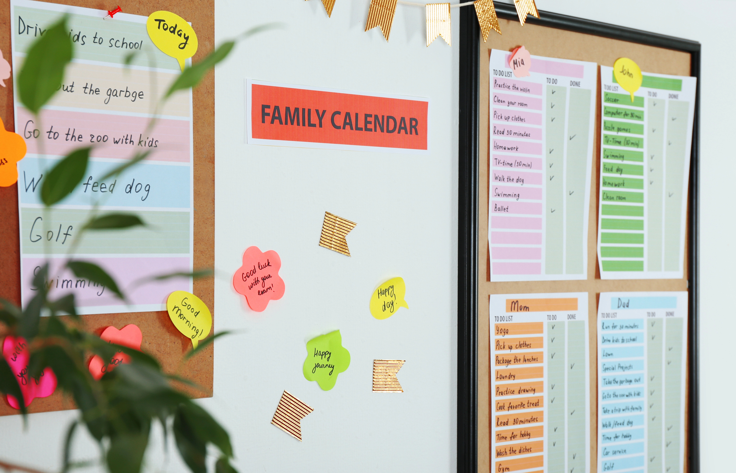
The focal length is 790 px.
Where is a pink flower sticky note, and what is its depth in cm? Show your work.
Pixel: (259, 278)
Edge pixels: (257, 247), (259, 311)
Size in the image = √((259 - 257)² + (311 - 247)²) = 64 px
True size ≈ 7.3 cm
Depth = focal length · true size / size in the image = 790 · 7.3 / 64 = 90.1 cm
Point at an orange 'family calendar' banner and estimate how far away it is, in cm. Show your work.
Pixel: (335, 119)
Edge pixels: (246, 113), (428, 128)
Size in the image = √((428 - 246)² + (128 - 113)²) = 183 px
True size ≈ 21.3 cm
Depth = focal length · true size / size in the image = 790 · 21.3 / 183 = 92.0 cm
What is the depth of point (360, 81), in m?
0.94
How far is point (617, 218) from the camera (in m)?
1.06
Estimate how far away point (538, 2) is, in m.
1.01
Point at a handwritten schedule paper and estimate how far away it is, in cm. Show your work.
Pixel: (541, 169)
Edge pixels: (536, 279), (543, 58)
Size in the image = √((543 - 536)² + (279 - 58)²) = 221 px
True size ≈ 28.3 cm
Depth = focal length · true size / size in the image = 790 · 28.3 / 221 = 101.2 cm
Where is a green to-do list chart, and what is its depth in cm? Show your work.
Pixel: (644, 176)
Edge pixels: (639, 278), (650, 73)
Size in the image = √((650 - 639)² + (278 - 73)²) = 205 px
True size ≈ 28.0 cm
Depth = focal length · true size / size in the image = 790 · 28.0 / 205 = 107.9 cm
